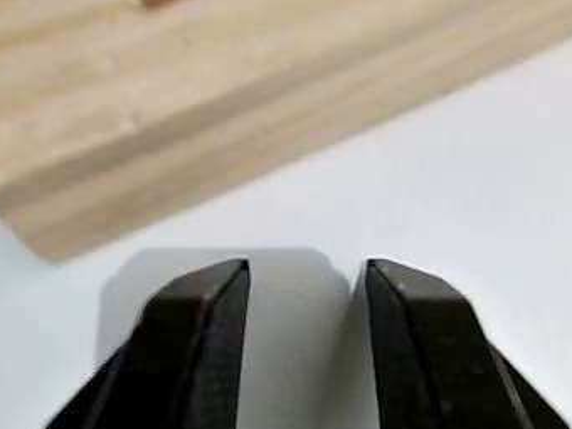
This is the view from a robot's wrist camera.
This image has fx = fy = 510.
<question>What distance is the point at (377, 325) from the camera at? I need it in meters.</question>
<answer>around 0.087 meters</answer>
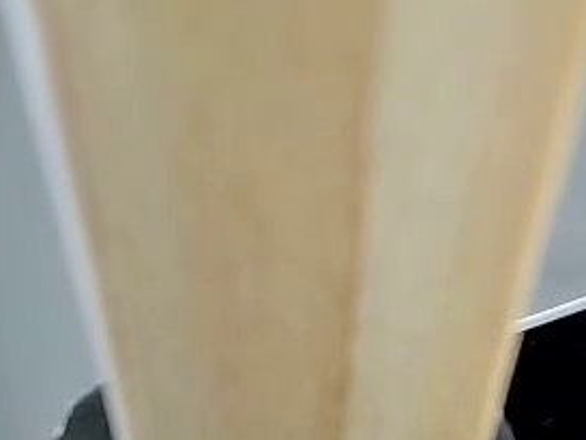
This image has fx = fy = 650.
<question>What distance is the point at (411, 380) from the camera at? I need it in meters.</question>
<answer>around 0.053 meters</answer>
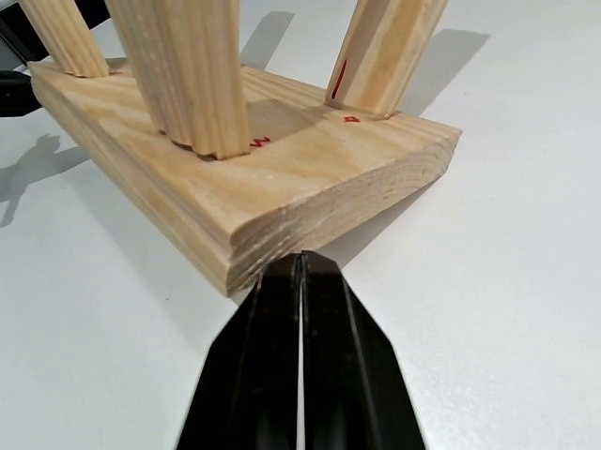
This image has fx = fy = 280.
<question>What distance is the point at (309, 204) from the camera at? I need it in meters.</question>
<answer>around 0.094 meters</answer>
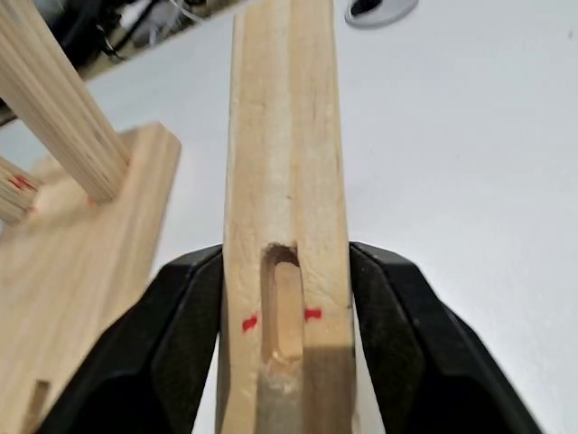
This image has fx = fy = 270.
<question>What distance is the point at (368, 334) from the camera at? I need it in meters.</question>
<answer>around 0.077 meters</answer>
